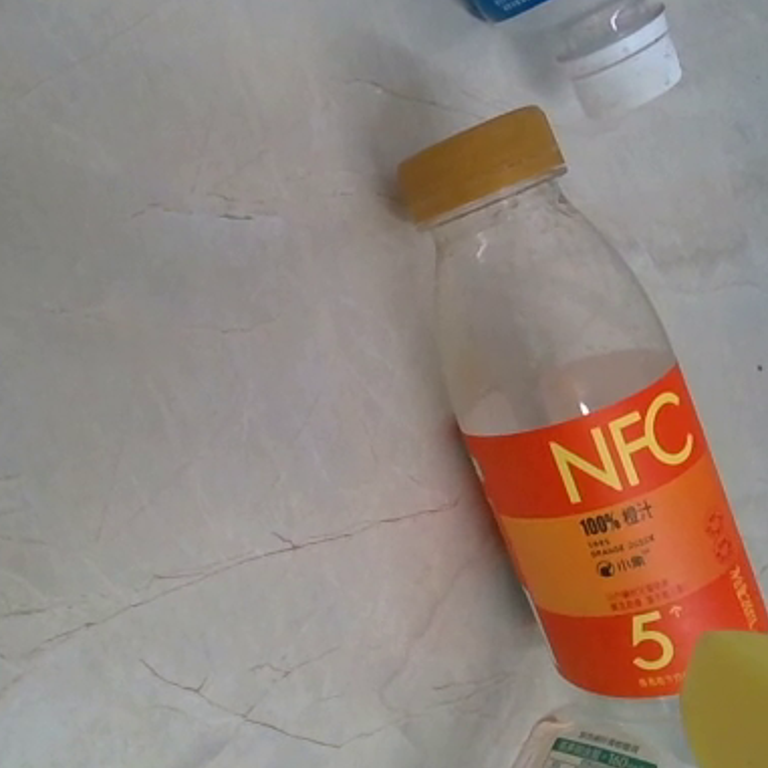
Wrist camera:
Input: To put the orange nfc bottle at the orange label, which way in the frame must it move? Answer with up or down.
Output: down
Input: Which lateral direction should the end effector move to get clear of the orange label?
Output: left
Input: Is it necessary for the orange nfc bottle to move right to become aligned with the motionless gripper? Write 1 for yes and 0 for no.
Output: 0
Input: Along the gripper's pointing axis, does a displacement of 4.4 cm leave the fingertips short of the plane level with the orange label? Write 1 for yes and 0 for no.
Output: 1
